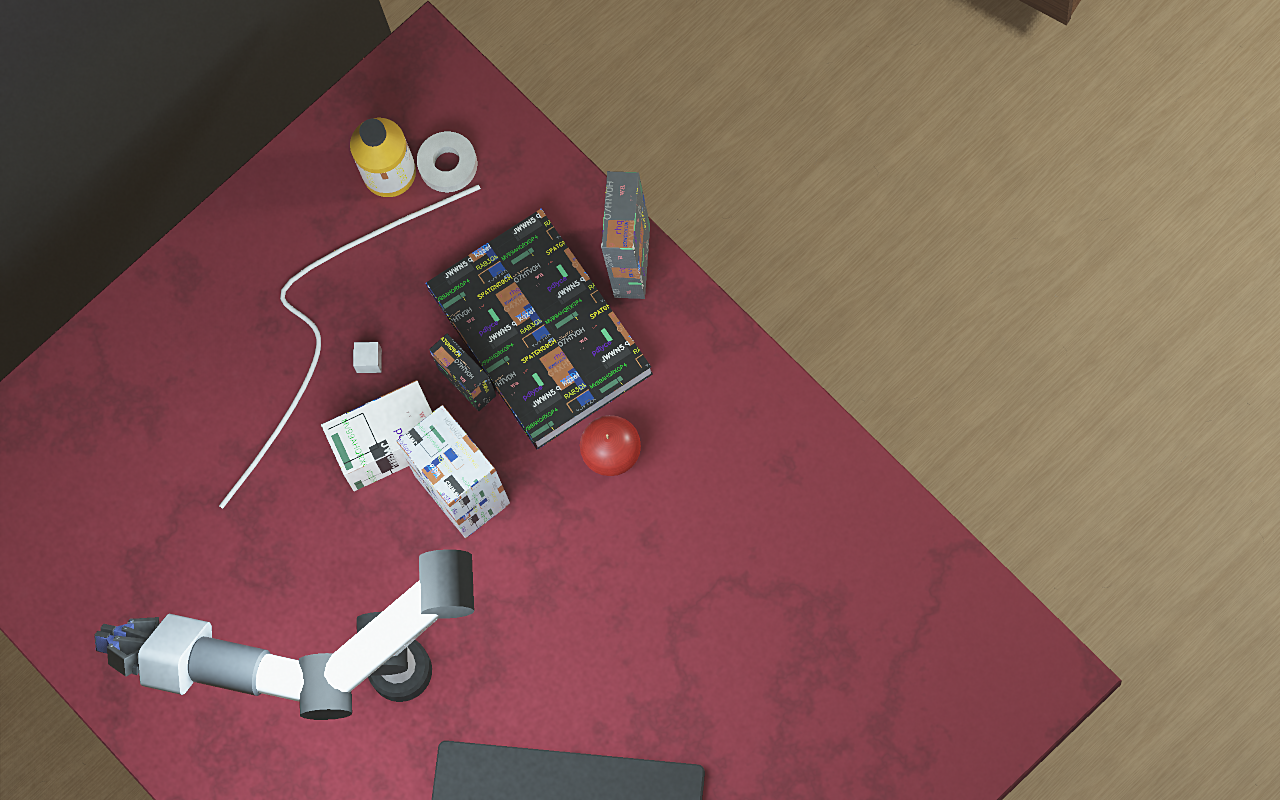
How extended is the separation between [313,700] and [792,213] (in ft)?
5.018

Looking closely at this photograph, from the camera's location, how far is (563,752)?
3775 millimetres

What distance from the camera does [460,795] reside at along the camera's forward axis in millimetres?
3769

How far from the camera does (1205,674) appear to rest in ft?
14.917

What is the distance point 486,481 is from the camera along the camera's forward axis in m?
3.744

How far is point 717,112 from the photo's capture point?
15.856ft

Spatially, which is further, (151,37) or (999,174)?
(999,174)

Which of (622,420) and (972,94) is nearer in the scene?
(622,420)

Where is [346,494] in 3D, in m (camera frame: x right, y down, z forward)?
(-0.342, 0.110, 3.893)

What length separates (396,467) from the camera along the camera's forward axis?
3882 millimetres

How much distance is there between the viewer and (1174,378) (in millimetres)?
4668

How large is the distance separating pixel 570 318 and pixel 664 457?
197 millimetres

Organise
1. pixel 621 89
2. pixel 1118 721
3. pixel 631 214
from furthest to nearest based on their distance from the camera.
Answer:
pixel 621 89 > pixel 1118 721 > pixel 631 214

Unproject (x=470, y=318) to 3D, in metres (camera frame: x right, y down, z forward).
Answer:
(-0.198, -0.095, 3.911)

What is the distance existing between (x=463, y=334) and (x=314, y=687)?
58.2 centimetres

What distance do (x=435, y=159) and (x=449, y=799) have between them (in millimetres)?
774

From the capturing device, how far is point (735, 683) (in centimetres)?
379.5
